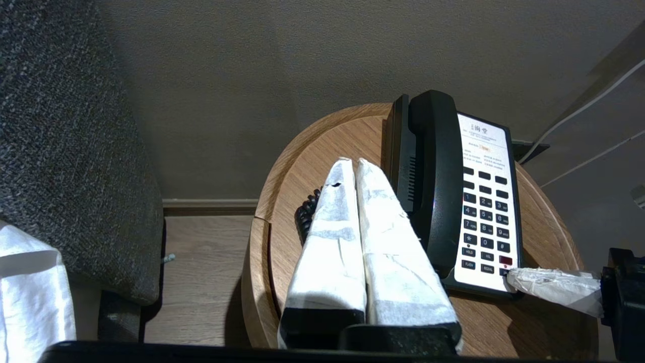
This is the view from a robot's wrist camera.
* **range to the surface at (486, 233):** 345 millimetres
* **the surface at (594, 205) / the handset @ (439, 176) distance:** 890 millimetres
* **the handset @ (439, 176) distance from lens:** 305 millimetres
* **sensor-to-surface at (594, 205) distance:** 913 millimetres
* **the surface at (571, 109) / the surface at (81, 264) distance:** 845 millimetres
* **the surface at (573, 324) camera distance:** 373 millimetres
